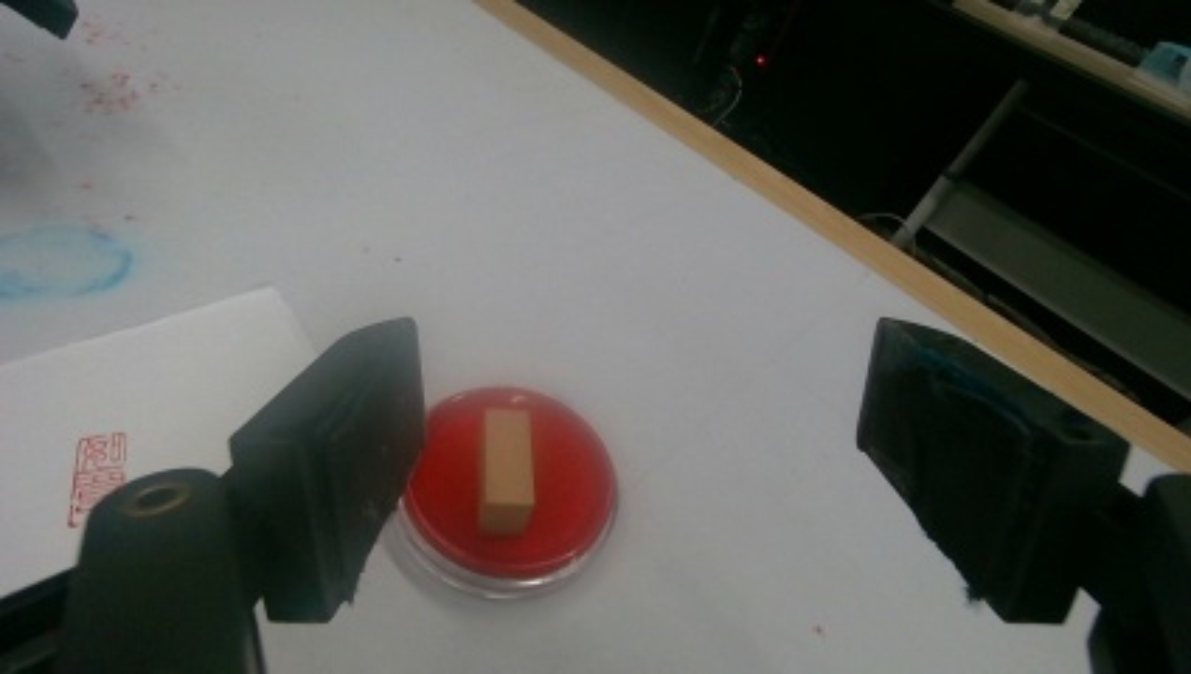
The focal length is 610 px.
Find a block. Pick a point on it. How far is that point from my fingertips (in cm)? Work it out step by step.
Where the fingertips would meet: pixel (642, 372), depth ≈ 11.2 cm
Block: pixel (507, 470), depth ≈ 18.8 cm
Forward = object depth − fingertip depth = 18.8 − 11.2 = 7.6 cm
Right of the fingertips ≈ -3.6 cm
Down from the fingertips ≈ 3.5 cm
Straight-line distance = √(forward² + right² + down²) = √(7.6² + (-3.6)² + 3.5²) = 9.1 cm
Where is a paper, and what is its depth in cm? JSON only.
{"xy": [155, 380], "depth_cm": 21.8}
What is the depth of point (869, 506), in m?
0.27
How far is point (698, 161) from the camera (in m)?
0.46
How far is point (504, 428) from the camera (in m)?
0.20
